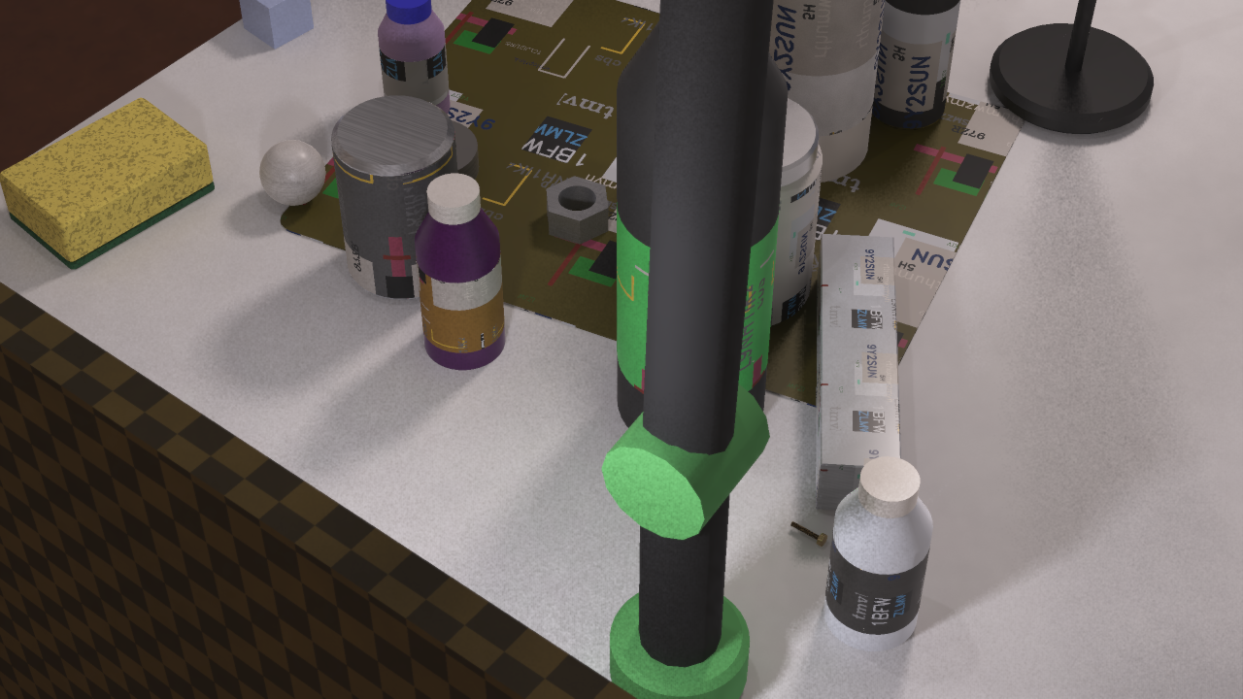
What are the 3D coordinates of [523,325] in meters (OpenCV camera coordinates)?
(-0.060, -0.015, 1.236)

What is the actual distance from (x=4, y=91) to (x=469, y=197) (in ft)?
5.531

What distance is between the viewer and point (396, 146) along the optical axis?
118.4 cm

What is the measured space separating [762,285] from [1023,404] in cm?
20.3

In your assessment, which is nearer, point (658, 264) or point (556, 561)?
point (658, 264)

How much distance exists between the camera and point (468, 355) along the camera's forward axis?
3.938 feet

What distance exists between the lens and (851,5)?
4.037 ft

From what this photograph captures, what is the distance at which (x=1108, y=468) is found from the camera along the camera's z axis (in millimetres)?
1154

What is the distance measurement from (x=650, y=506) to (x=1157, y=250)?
1.683 ft

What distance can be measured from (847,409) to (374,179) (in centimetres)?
30.8

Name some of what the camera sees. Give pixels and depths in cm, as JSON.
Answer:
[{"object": "sponge", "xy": [107, 183], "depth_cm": 127.1}, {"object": "ball", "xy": [292, 172], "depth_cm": 128.2}]

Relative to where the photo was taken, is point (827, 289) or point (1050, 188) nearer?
point (827, 289)

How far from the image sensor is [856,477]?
1.107 m

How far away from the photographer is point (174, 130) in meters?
1.308

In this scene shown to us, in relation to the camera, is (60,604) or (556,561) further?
(556,561)

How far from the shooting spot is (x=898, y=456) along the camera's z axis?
1.106m

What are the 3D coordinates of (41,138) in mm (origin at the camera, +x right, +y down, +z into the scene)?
(-747, -272, 2566)

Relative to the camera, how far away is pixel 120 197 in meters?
1.266
